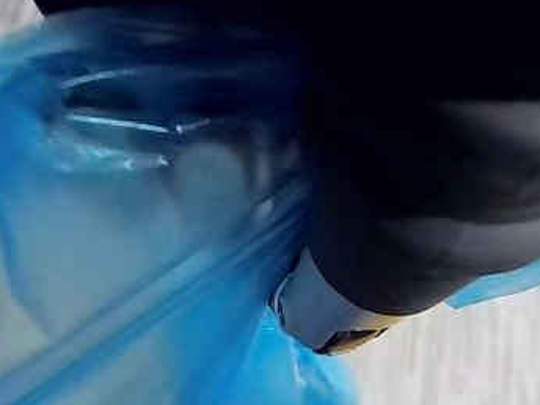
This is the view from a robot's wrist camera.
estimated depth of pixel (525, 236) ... 0.073 m
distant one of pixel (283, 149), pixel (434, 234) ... Pixel (283, 149)
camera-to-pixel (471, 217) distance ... 0.069 m
